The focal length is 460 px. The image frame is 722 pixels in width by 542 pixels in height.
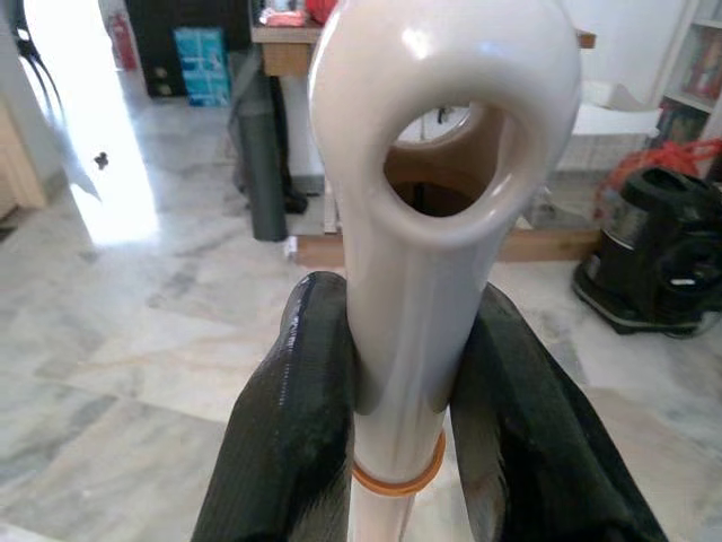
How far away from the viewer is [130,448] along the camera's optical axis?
965 mm

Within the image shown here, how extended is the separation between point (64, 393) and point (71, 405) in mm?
47

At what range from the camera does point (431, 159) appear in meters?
0.063

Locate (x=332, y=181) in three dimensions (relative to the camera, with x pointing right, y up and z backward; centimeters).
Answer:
(-0.5, 1.2, -6.3)

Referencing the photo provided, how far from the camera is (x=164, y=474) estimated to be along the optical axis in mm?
922

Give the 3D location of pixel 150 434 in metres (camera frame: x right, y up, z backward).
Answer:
(-0.473, -0.354, -0.992)

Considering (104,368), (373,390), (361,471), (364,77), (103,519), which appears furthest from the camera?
(104,368)

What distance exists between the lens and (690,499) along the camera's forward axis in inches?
35.82

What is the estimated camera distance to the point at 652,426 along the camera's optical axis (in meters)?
1.045

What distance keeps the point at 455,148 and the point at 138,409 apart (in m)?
1.166

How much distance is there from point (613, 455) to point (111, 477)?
1089 mm

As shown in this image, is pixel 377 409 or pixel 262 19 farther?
pixel 262 19

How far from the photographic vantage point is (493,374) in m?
0.067

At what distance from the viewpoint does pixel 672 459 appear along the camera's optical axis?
97.9cm

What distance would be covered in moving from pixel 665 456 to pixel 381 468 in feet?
3.730

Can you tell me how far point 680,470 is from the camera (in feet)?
3.143

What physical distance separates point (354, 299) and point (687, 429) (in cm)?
126.3

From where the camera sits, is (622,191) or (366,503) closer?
(366,503)

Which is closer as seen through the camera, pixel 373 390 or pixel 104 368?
pixel 373 390

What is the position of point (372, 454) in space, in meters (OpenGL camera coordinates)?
(0.001, -0.040, -0.100)

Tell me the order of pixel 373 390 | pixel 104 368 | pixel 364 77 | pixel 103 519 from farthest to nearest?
pixel 104 368, pixel 103 519, pixel 373 390, pixel 364 77

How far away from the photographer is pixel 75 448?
96.2 cm

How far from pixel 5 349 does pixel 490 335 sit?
1479 mm
